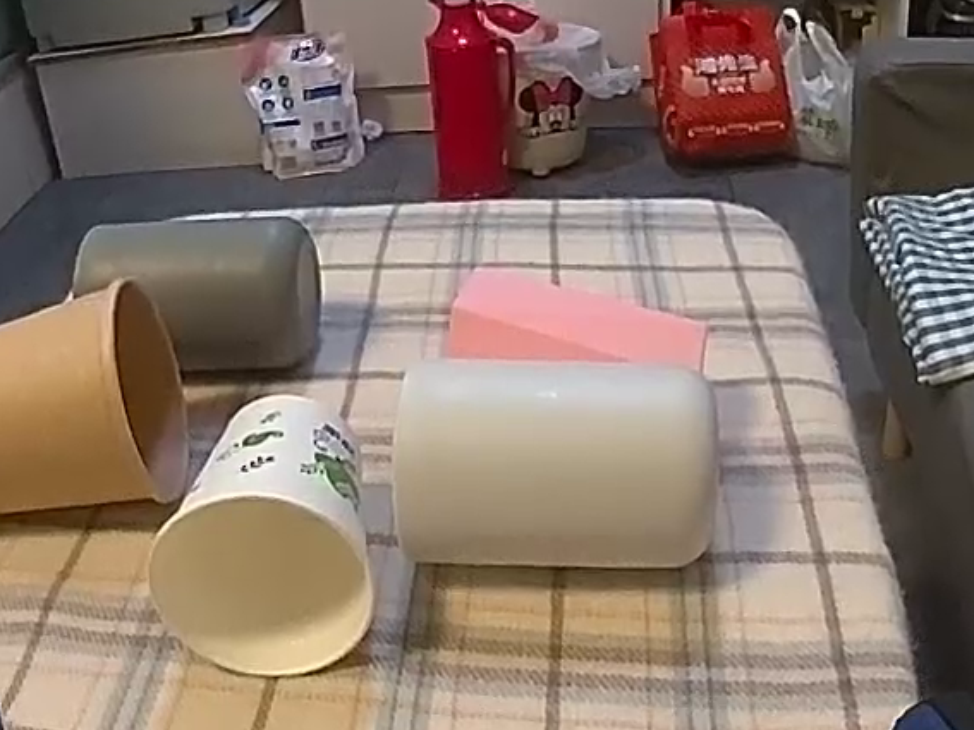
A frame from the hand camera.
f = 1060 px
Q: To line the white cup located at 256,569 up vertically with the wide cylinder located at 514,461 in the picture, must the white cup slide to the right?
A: Yes
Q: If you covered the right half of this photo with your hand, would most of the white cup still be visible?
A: Yes
